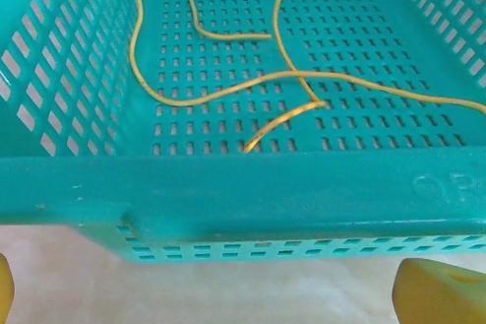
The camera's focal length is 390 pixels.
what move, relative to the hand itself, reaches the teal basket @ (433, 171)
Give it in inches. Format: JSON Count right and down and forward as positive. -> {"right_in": 1.7, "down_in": -1.3, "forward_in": -0.3}
